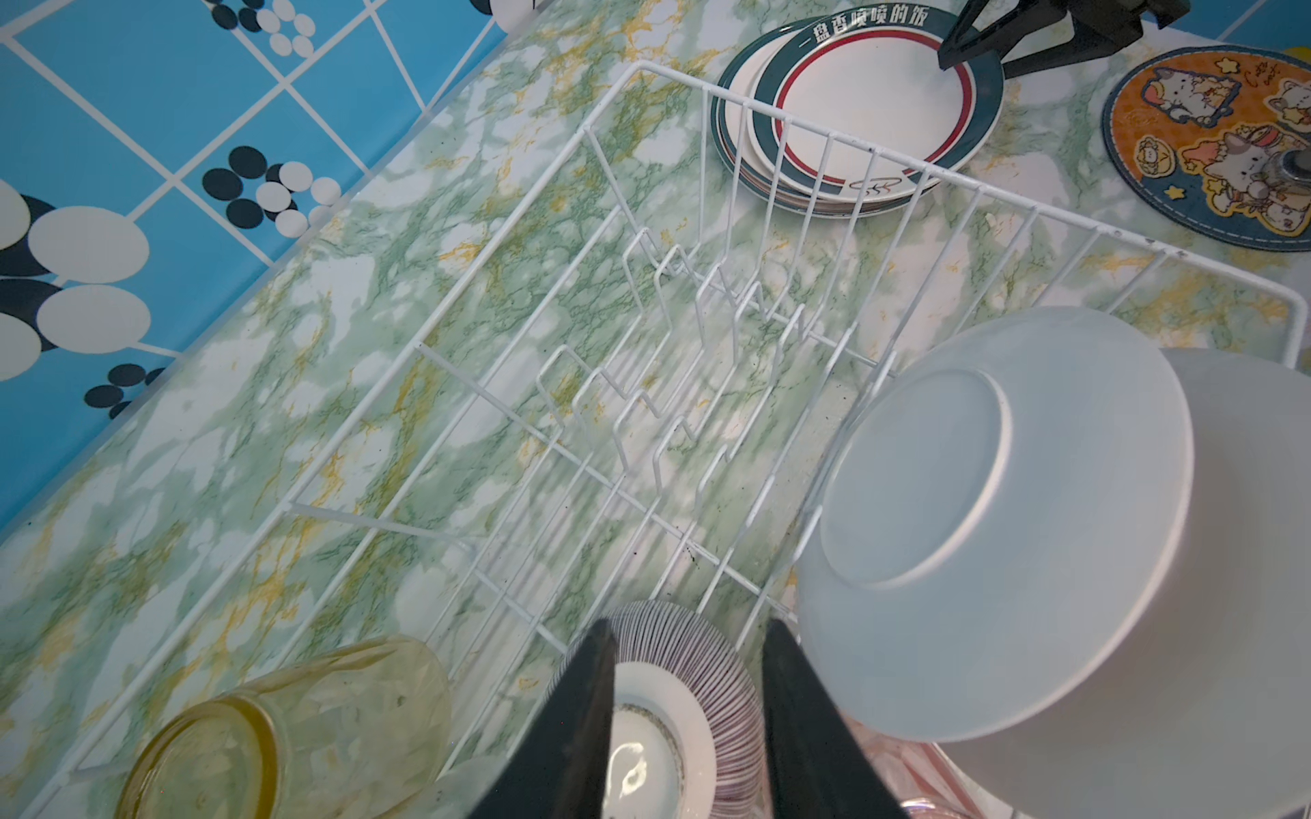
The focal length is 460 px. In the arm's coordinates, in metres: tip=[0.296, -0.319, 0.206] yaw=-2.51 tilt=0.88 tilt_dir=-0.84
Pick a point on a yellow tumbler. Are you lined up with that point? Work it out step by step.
Yellow tumbler: at (305, 738)
Going straight down, the gripper lands at: (719, 610)
Gap right in the image: about -0.162 m
Gap up in the image: about -0.038 m
Image right, in the arm's axes = (cos(yaw), sin(yaw)) = (cos(-2.51), sin(-2.51)) = (-0.807, -0.590)
Image up, in the arm's axes = (-sin(yaw), cos(yaw)) = (0.590, -0.807)
Move = gap right * image right + gap up * image up = -0.162 * (-0.807, -0.590) + (-0.038) * (0.590, -0.807) = (0.108, 0.126) m
Goal = tip + move = (0.296, -0.319) + (0.108, 0.126) = (0.404, -0.193) m
Distance to move = sqrt(0.108^2 + 0.126^2) = 0.166 m
Lined up (within 0.02 m)? 0.166 >= 0.02, so no
